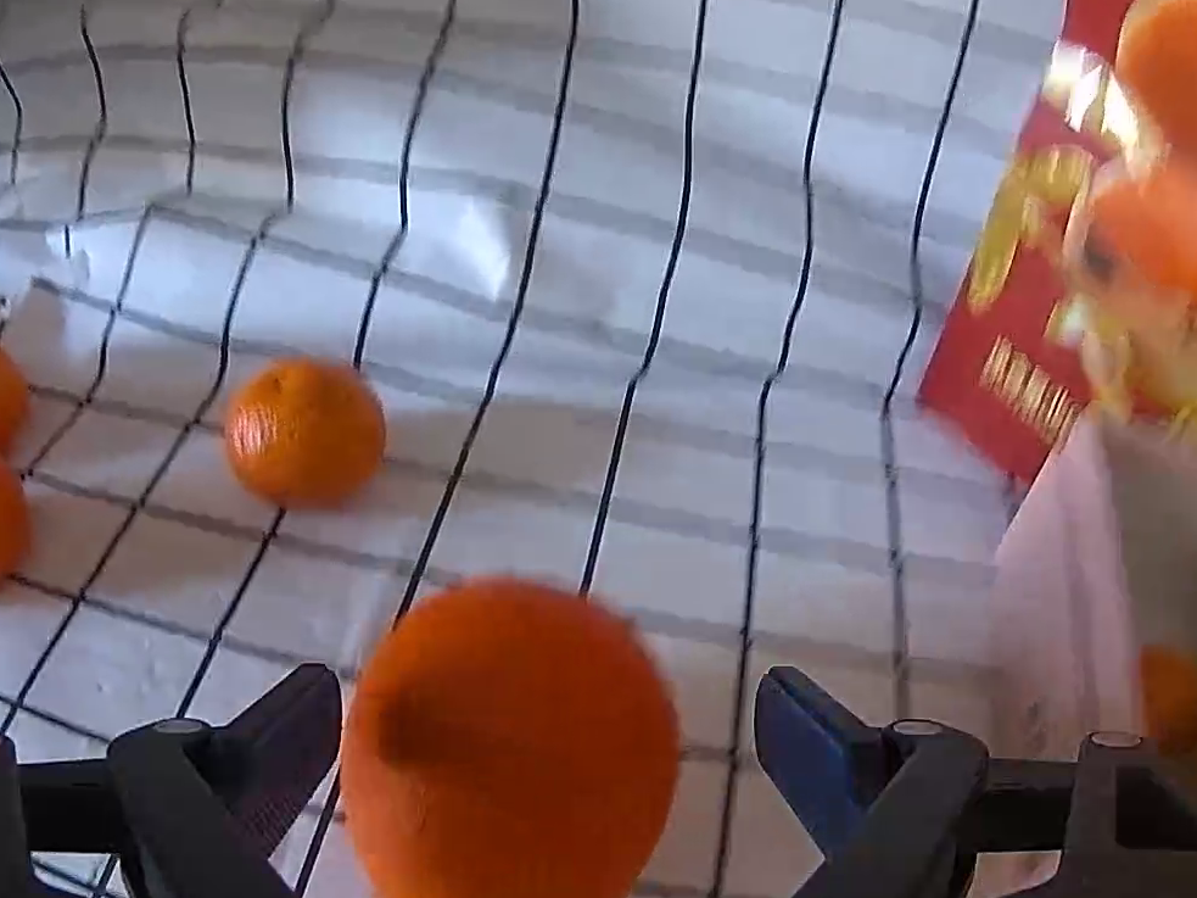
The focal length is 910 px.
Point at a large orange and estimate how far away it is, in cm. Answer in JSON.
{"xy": [307, 423], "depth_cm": 24.9}
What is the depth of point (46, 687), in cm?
21.9
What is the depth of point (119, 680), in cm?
22.4
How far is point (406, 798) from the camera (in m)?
0.155
